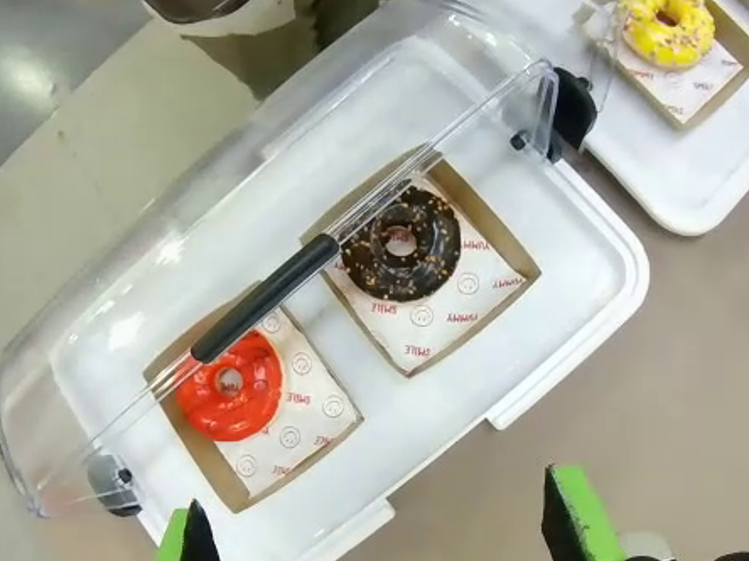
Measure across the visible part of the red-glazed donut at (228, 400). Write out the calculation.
Physical size ≈ 8.6 cm
Endpoints: (194, 426), (279, 363)
Apparent size = √((279 − 194)² + (426 − 363)²) = 106 px
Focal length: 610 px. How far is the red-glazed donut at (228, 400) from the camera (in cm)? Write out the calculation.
Depth = focal length × physical size / apparent size = 610 × 8.6 / 106 = 49.5 cm
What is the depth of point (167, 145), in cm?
155.7
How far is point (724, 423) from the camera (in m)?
0.415
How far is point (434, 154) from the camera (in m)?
0.311
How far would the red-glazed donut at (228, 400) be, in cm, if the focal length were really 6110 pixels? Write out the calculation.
Depth = focal length × physical size / apparent size = 6110 × 8.6 / 106 = 495.7 cm
